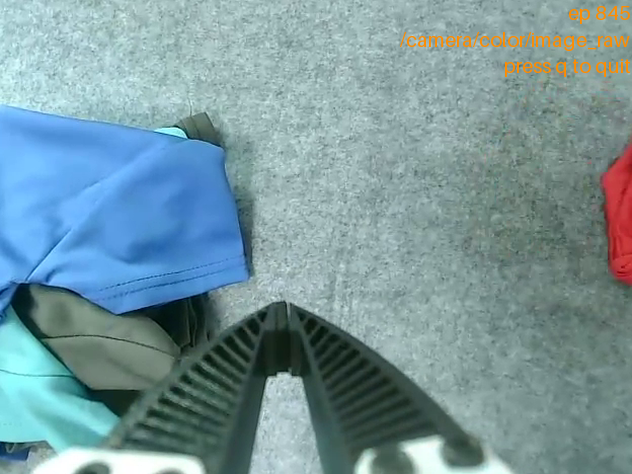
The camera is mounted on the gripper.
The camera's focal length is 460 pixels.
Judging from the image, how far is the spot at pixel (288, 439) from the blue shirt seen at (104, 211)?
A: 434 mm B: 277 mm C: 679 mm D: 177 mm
D
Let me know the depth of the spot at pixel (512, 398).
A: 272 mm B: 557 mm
A
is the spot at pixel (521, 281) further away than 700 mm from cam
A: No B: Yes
A
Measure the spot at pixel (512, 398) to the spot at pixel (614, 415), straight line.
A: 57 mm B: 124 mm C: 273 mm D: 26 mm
A
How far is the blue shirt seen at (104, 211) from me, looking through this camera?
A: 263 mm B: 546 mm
A
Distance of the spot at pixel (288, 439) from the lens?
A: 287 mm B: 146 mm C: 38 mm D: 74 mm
A
